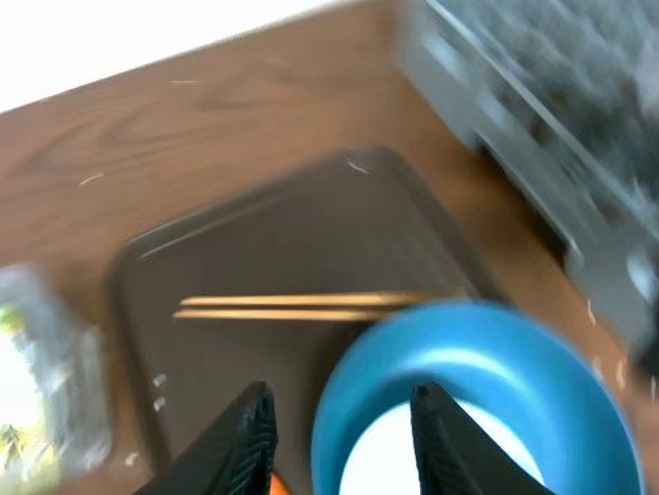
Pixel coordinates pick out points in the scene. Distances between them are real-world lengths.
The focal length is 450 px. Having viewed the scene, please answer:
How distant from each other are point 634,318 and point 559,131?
0.501 feet

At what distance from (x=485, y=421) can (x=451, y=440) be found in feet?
0.949

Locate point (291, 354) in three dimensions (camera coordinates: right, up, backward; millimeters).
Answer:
(-30, -86, -360)

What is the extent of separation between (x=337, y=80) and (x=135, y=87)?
23.8cm

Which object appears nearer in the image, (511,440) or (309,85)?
(511,440)

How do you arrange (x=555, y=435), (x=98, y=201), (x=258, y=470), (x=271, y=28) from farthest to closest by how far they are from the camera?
(x=271, y=28) > (x=98, y=201) > (x=555, y=435) > (x=258, y=470)

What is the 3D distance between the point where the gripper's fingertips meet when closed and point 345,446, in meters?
0.232

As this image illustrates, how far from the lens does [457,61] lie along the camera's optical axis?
41.6 centimetres

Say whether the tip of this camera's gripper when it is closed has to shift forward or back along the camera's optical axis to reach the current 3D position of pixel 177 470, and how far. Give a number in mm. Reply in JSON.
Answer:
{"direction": "back", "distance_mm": 35}

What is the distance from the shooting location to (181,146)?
481 mm

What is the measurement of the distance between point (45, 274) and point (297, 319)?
241mm

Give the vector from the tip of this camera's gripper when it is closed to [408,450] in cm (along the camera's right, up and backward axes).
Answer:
(5.4, -11.1, -22.0)

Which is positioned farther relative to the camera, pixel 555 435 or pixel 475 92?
pixel 475 92

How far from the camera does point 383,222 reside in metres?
0.415

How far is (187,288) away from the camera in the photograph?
15.54 inches

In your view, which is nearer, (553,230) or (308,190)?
(553,230)

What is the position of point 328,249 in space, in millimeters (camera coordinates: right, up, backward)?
(0, -2, -404)

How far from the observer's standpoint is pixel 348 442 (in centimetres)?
30.7

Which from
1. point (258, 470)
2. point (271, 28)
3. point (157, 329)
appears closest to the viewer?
point (258, 470)

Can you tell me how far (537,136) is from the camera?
36.0 cm

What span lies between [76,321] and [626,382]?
45.3cm

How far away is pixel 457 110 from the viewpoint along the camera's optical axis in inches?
17.41

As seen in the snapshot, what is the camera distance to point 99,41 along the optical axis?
1.659 ft

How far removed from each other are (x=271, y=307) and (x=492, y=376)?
0.185 metres

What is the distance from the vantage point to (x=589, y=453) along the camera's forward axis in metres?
0.291

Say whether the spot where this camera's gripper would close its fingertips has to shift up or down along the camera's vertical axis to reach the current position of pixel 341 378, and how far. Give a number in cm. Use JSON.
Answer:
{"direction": "down", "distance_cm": 5.5}

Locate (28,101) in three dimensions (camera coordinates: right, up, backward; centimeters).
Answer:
(-34.9, 17.0, -52.5)
